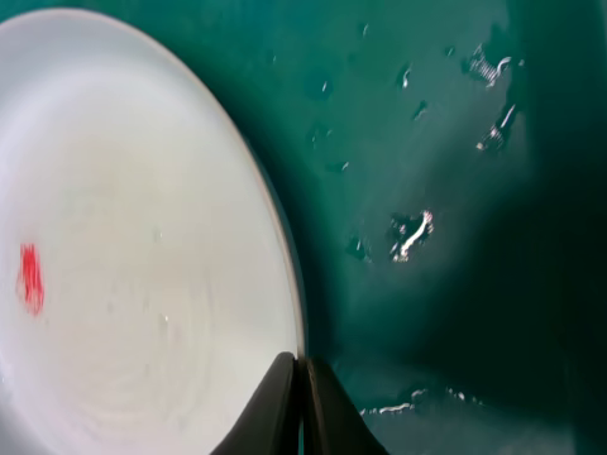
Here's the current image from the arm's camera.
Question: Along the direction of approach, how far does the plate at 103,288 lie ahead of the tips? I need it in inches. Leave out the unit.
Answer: 2.1

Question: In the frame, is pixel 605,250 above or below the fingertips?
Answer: above

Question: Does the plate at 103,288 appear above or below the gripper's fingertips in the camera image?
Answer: above

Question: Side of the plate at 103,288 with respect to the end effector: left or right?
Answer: left

